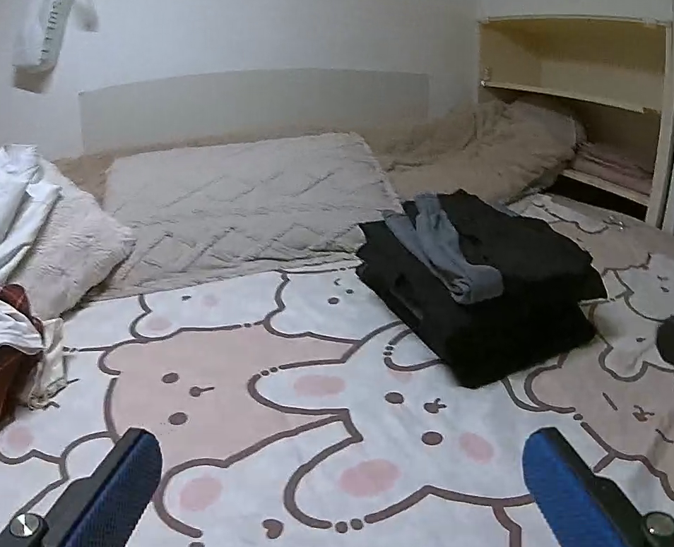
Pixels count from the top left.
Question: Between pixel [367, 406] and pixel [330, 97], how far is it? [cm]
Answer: Best guess: 108.5 cm.

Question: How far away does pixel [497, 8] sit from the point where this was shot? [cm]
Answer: 129.0 cm or so.

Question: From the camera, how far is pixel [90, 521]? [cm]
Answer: I'd estimate 6.9 cm.

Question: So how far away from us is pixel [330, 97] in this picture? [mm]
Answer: That's 1316 mm.

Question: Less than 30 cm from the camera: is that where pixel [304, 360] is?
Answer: No.

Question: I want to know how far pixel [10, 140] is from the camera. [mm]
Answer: Somewhere near 961 mm.

